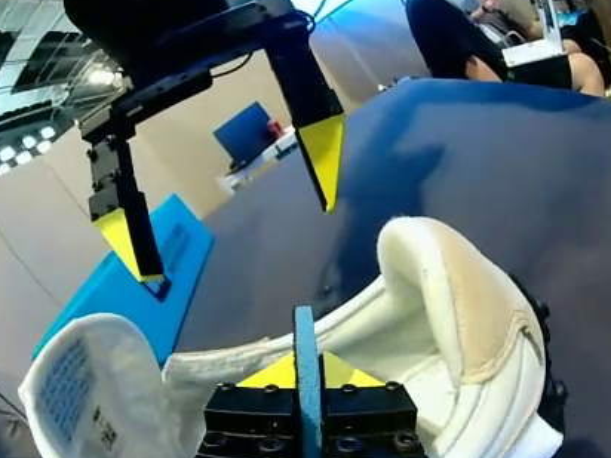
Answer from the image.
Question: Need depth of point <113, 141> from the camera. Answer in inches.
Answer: 5.4 in.

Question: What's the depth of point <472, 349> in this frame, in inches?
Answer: 2.5 in.

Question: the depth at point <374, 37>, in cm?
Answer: 164.6 cm.

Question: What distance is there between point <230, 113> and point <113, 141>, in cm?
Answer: 229.0 cm.

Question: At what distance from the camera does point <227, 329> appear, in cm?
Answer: 34.4 cm.

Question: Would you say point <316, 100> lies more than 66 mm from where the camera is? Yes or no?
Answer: Yes.

